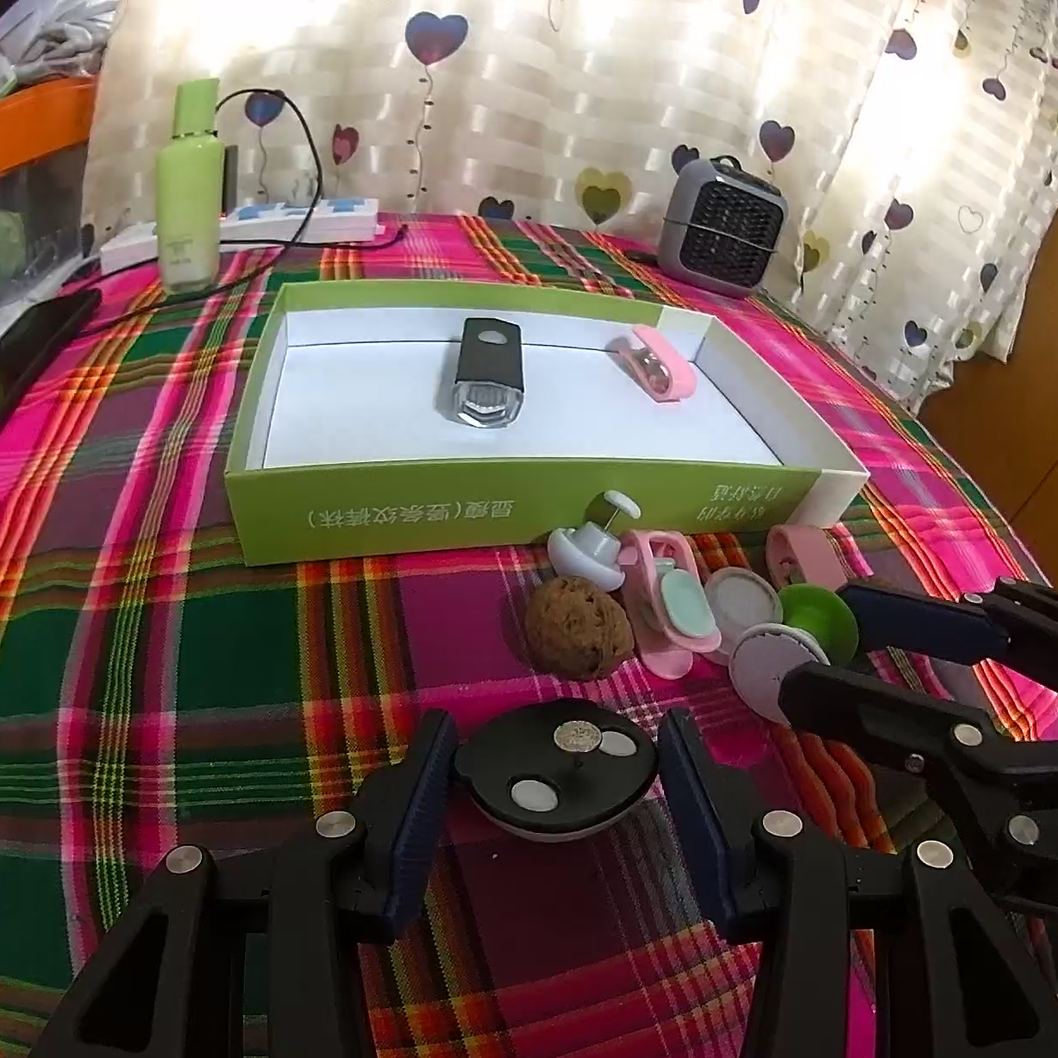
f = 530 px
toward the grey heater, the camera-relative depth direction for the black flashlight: farther
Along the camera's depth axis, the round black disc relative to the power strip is closer.
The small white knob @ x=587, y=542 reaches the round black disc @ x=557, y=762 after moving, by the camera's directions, 0.009 meters to the left, 0.049 meters down and 0.049 meters back.
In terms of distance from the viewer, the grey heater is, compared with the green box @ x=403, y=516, farther.
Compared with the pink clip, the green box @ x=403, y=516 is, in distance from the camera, closer.
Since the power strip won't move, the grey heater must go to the left in the image to meet it.
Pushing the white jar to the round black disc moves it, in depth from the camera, closer
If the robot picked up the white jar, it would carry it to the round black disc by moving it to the left in the frame.
